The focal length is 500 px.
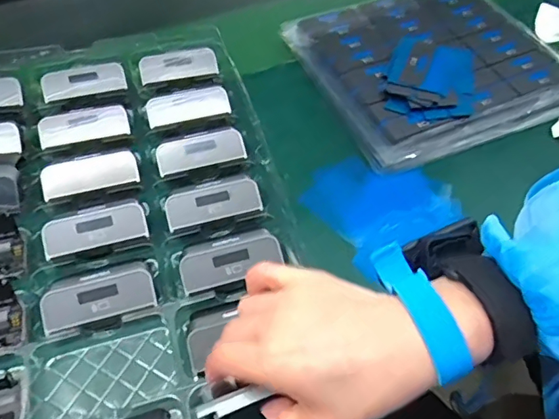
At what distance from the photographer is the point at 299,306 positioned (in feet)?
0.891

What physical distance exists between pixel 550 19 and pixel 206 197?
50.1 centimetres

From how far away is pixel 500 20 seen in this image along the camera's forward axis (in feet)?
1.813

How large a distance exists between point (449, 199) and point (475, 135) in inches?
3.38

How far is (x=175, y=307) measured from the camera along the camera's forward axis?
0.357 meters

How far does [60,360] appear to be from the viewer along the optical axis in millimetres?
356

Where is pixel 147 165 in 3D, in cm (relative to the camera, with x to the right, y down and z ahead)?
(-11.3, -3.8, 43.6)

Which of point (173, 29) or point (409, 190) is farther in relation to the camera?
point (173, 29)

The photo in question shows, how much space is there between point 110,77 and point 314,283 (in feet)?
1.077

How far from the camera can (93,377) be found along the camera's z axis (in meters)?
0.347

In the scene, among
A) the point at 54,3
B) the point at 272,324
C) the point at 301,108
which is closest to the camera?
the point at 272,324

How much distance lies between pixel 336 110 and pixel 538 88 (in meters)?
0.208

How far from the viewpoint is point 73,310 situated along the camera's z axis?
1.158 ft

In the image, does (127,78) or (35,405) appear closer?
(35,405)

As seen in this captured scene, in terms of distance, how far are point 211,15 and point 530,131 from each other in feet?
2.785

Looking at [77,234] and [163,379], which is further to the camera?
[77,234]

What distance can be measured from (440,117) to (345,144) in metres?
0.095

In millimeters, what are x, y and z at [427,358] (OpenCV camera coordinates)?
(74, 74, 244)

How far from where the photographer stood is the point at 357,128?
0.464m

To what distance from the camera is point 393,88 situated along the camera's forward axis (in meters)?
0.483

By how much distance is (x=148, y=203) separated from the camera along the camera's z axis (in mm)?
428

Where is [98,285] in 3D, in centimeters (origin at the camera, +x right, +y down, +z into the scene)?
(-12.6, 5.3, 35.9)

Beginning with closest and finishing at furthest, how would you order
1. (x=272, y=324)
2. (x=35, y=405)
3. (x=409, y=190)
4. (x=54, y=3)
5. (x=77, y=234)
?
1. (x=272, y=324)
2. (x=35, y=405)
3. (x=77, y=234)
4. (x=409, y=190)
5. (x=54, y=3)
